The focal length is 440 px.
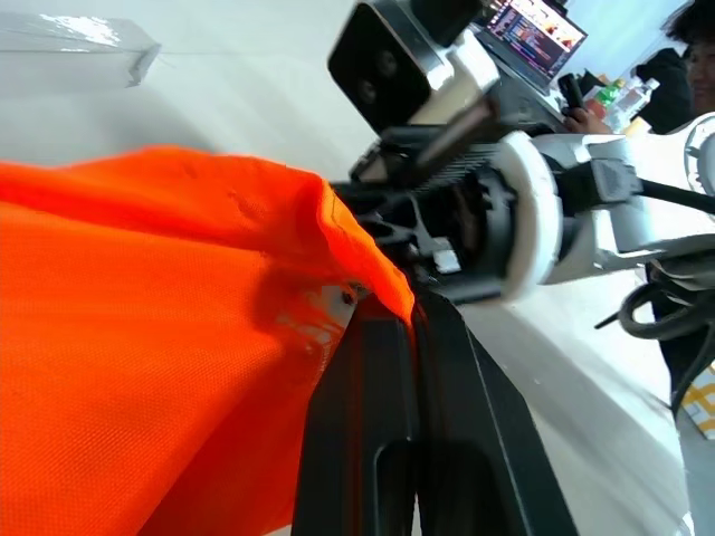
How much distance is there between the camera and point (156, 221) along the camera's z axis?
10.6cm

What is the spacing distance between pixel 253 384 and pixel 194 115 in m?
0.18

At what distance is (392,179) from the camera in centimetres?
13.4

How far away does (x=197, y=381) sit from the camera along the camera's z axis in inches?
3.50

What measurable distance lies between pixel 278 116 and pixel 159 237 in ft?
0.65

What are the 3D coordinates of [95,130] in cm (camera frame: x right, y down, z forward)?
(-11.1, -5.9, 18.5)

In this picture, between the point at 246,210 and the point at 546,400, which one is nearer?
the point at 246,210

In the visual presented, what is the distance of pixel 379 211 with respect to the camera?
0.13 m

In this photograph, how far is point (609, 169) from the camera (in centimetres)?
14.7

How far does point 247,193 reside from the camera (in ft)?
0.37

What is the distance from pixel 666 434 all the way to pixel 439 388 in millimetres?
305

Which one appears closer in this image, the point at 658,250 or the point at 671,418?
the point at 658,250

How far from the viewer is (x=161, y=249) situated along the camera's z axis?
100mm

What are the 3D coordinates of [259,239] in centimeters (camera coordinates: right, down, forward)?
(-2.4, -0.7, 11.1)

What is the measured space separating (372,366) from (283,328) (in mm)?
44

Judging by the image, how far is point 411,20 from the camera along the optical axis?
143mm

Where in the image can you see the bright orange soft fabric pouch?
(134, 335)

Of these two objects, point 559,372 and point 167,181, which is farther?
point 559,372
